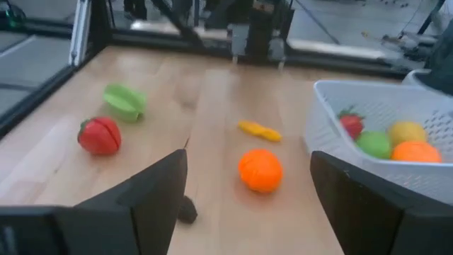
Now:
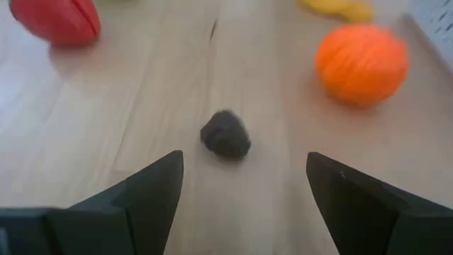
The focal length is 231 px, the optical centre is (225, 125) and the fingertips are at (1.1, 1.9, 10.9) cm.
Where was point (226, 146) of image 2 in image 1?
[183, 216]
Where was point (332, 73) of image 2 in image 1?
[244, 175]
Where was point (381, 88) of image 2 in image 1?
[268, 184]
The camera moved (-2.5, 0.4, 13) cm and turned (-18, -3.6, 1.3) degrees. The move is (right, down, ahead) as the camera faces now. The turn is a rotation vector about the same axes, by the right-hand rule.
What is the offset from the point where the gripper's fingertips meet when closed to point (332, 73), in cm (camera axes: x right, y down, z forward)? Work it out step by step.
Same point in image 1: (244, 175)
Lens distortion: small
Corrected for the turn = (244, 175) rotated by (18, 3.6, -1.3) degrees = (259, 101)
Disparity in x = 259 − 332 = -73 px
Pixels from centre = 259 − 225 = 34 px
Depth = (focal length × move right − pixels from centre × move ahead) / disparity = (231 × (-2.5) − 34 × 13) / (-73) = (-577.5 − 442) / (-73) = -1019.5 / (-73) = 14.0 cm
Right of the camera = (x − centre x) × depth / focal length = (332 − 225) × 14.0 / 231 = 6.5 cm
Down from the camera = (y − centre y) × depth / focal length = (73 − 125) × 14.0 / 231 = -3.2 cm
Offset = (right, down, depth) − fingertips = (6.5, -3.2, 14.0) − (1.1, 1.9, 10.9) = (5.4, -5.1, 3.1) cm
Is that point where the fingertips would close? no
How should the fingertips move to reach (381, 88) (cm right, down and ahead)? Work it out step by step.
Same point in image 1: (268, 184)
Lens distortion: small
Corrected for the turn = (268, 184) rotated by (18, 3.6, -1.3) degrees = (282, 109)
Disparity in x = 282 − 381 = -99 px
Pixels from centre = 282 − 225 = 57 px
Depth = (focal length × move right − pixels from centre × move ahead) / disparity = (231 × (-2.5) − 57 × 13) / (-99) = (-577.5 − 741) / (-99) = -1318.5 / (-99) = 13.3 cm
Right of the camera = (x − centre x) × depth / focal length = (381 − 225) × 13.3 / 231 = 9.0 cm
Down from the camera = (y − centre y) × depth / focal length = (88 − 125) × 13.3 / 231 = -2.1 cm
Offset = (right, down, depth) − fingertips = (9.0, -2.1, 13.3) − (1.1, 1.9, 10.9) = (7.9, -4.0, 2.4) cm
Is that point where the fingertips would close? no
